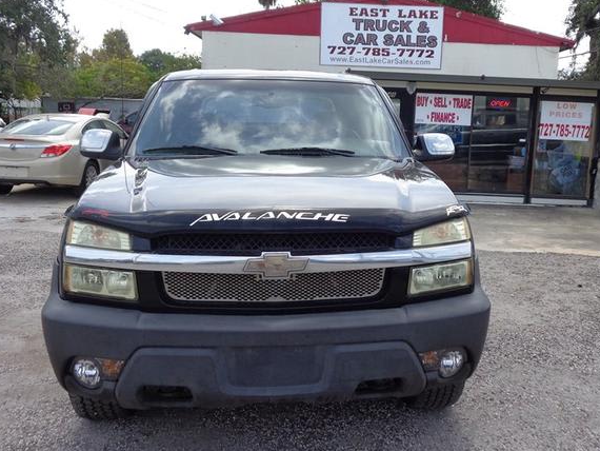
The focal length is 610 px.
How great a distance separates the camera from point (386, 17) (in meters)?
15.2

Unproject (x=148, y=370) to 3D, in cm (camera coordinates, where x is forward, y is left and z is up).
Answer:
(245, 59, -57)

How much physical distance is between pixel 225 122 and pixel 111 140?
845mm

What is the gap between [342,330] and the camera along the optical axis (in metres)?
2.45

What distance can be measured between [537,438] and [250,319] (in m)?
1.63

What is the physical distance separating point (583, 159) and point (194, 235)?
11.4 m

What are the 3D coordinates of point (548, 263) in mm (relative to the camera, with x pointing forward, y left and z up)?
(6702, -2813, -435)

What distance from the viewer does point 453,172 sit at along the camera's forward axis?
1245 cm

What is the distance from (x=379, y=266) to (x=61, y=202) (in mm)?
9394

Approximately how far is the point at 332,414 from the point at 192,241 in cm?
131

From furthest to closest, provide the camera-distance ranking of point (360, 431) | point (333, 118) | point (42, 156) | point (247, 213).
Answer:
point (42, 156), point (333, 118), point (360, 431), point (247, 213)

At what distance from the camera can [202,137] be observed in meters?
3.69

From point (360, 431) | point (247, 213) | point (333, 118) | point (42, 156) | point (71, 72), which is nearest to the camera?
point (247, 213)

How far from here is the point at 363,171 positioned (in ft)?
10.4

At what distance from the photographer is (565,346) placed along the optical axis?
424cm

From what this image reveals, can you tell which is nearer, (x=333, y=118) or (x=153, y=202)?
(x=153, y=202)

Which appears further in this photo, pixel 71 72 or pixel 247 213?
pixel 71 72

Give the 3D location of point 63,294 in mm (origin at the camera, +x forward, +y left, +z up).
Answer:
(2655, 992, -289)

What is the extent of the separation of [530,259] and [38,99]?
153ft

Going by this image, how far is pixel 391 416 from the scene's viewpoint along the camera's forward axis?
3216 mm

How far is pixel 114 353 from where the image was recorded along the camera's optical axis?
248cm

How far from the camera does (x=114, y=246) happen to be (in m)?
2.60

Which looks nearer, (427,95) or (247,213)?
(247,213)
